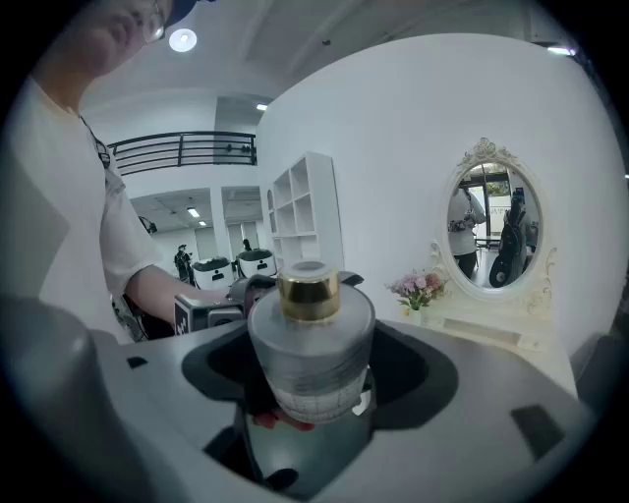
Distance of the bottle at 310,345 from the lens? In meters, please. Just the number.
0.058
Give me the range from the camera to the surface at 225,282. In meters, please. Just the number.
1.851
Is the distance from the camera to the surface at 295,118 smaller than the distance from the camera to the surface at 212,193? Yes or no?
Yes
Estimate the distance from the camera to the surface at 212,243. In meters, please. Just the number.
4.976
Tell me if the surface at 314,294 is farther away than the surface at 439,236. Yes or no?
No
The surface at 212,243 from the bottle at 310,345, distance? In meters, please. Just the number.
6.257
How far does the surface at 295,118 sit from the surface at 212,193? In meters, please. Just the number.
1.891
